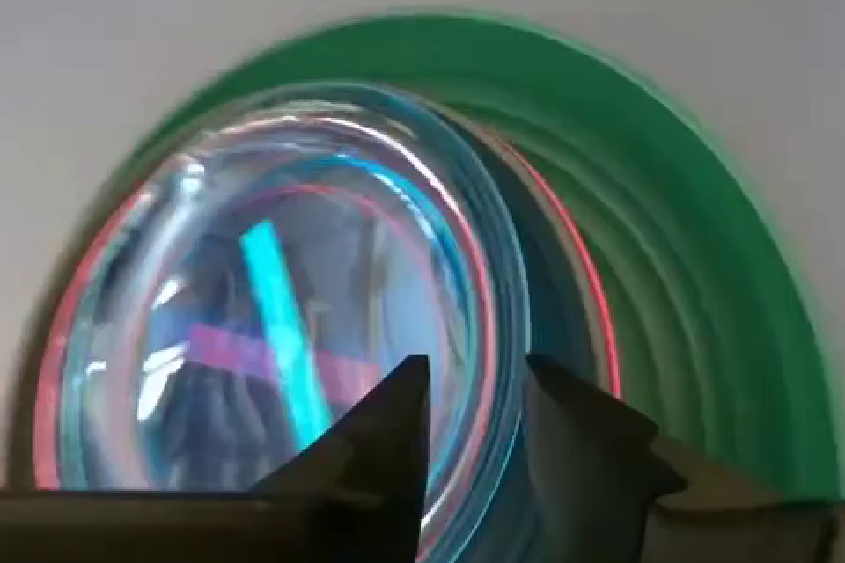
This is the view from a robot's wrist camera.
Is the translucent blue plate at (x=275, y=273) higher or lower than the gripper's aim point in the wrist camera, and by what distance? In the gripper's frame, the translucent blue plate at (x=275, y=273) sits relative to its pointing line, up or down, at 0.2 cm up.
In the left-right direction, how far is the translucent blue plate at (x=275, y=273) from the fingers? The arm's lateral step to align the jaws with the translucent blue plate at (x=275, y=273) is 5.1 cm to the left.
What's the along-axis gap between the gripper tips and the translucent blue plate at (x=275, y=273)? To be level with the translucent blue plate at (x=275, y=273), the gripper must still advance 5.4 cm.
